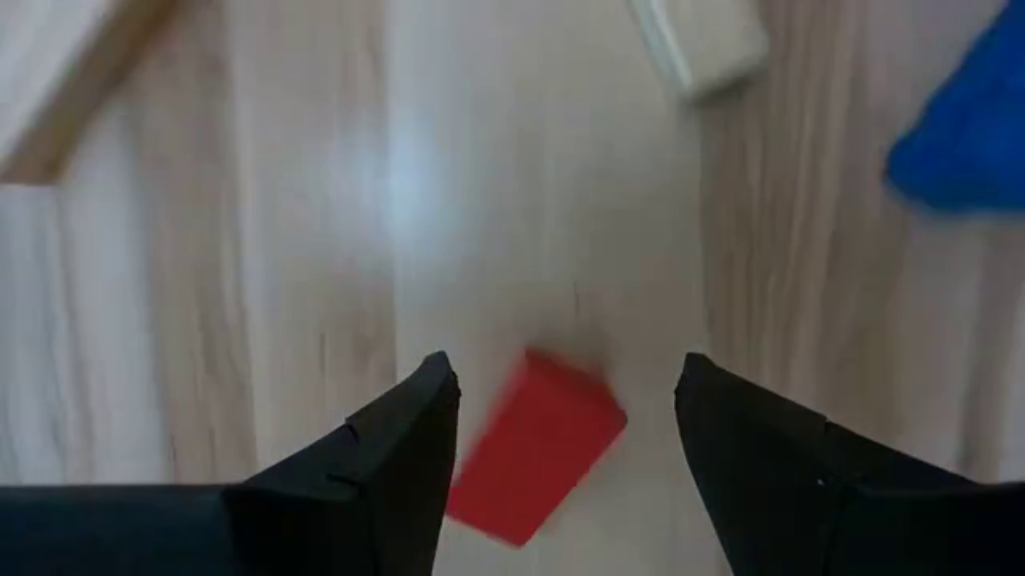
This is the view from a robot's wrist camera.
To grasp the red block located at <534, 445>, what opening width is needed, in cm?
3.2 centimeters
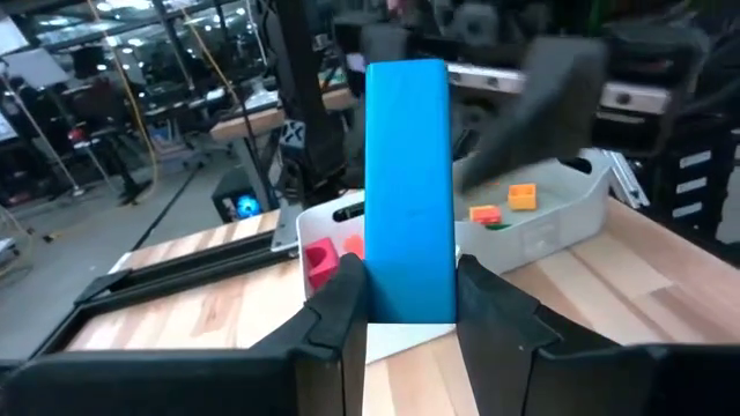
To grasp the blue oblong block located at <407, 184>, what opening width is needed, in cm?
2.4 centimeters
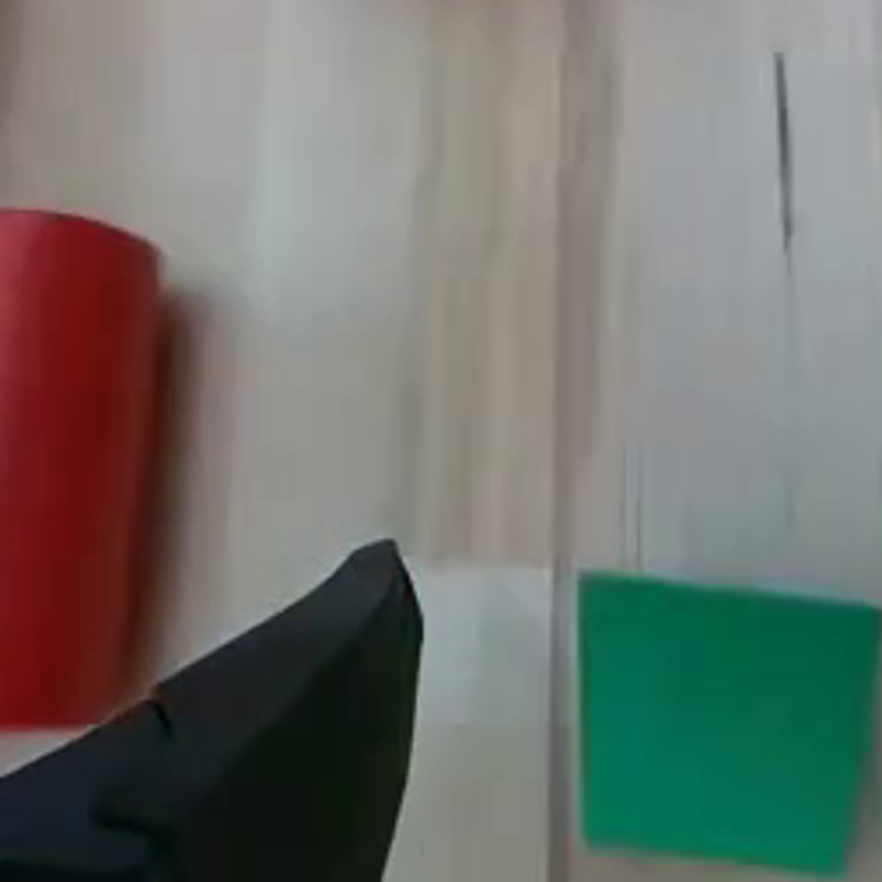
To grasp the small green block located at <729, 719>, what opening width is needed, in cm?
3.1 centimeters
